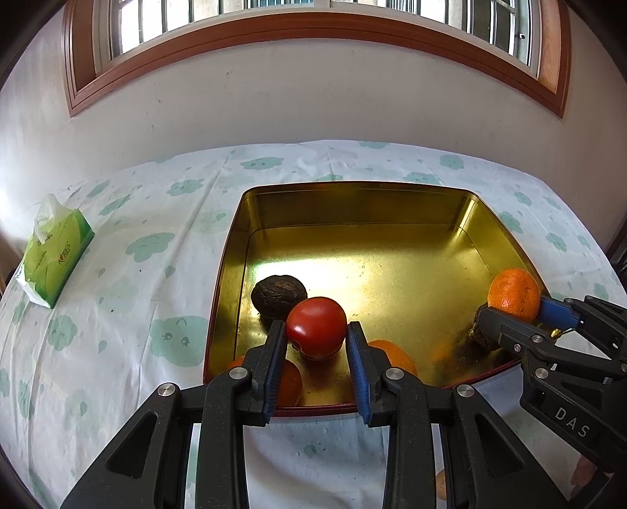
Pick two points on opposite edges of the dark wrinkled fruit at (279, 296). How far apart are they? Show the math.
Real size: about 3.6 cm
Endpoints: (256, 310), (302, 283)
Size in pixels = sqrt((302 - 256)^2 + (310 - 283)^2) = 53 px
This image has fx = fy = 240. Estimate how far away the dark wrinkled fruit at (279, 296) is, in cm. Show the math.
Depth = focal length * real size / size in pixels = 240 * 3.6 / 53 = 16.3 cm
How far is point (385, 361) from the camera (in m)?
0.083
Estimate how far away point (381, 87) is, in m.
0.417
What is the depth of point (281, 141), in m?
0.515
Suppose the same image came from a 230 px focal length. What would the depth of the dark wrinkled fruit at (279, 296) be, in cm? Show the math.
Depth = focal length * real size / size in pixels = 230 * 3.6 / 53 = 15.6 cm
